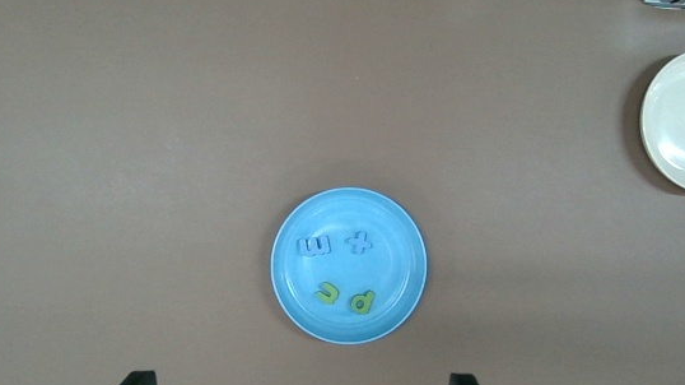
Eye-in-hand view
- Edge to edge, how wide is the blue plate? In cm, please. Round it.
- 20 centimeters
